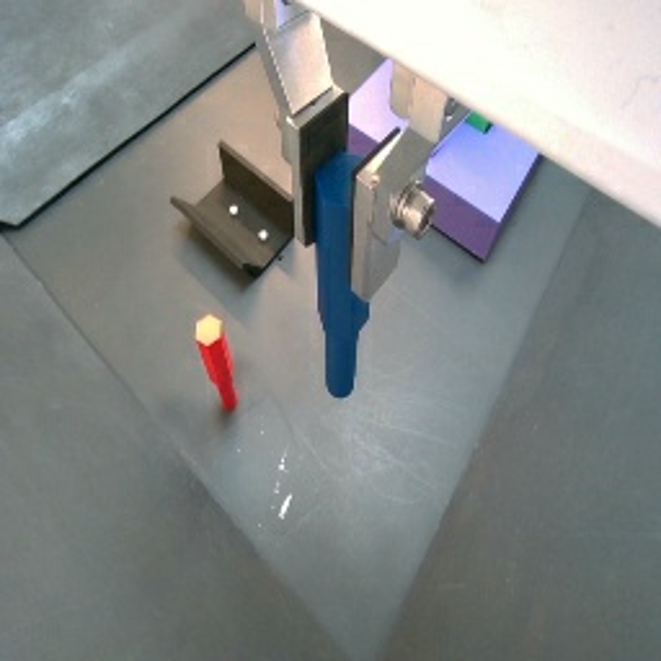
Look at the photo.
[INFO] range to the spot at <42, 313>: 41.8cm
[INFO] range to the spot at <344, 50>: 67.5cm
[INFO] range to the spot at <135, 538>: 29.6cm
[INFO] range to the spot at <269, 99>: 61.6cm
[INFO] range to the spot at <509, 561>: 29.3cm
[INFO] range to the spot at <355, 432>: 39.8cm
